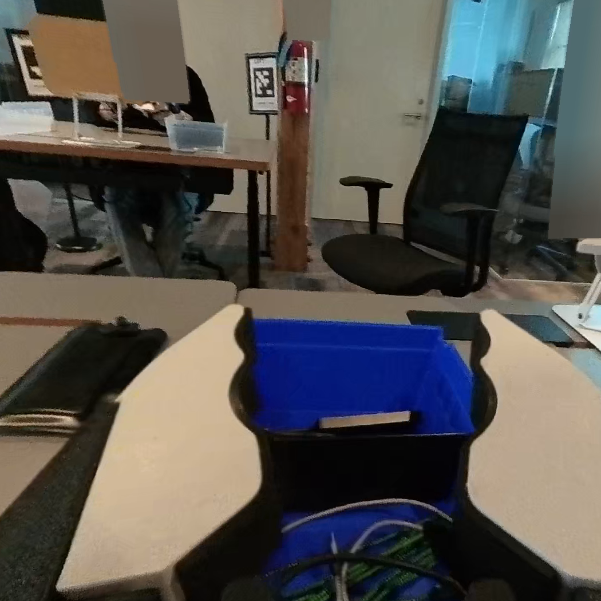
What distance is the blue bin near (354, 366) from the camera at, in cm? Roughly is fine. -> Maybe 47 cm.
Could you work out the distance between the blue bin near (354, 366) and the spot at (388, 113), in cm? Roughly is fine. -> About 378 cm apart.
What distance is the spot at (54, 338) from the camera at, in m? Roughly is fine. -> 0.60 m, roughly.
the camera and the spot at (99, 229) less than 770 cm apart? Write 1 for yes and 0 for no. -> 1
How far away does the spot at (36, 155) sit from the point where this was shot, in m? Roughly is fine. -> I'd estimate 1.89 m.
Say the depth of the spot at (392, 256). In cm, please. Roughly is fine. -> Approximately 178 cm.
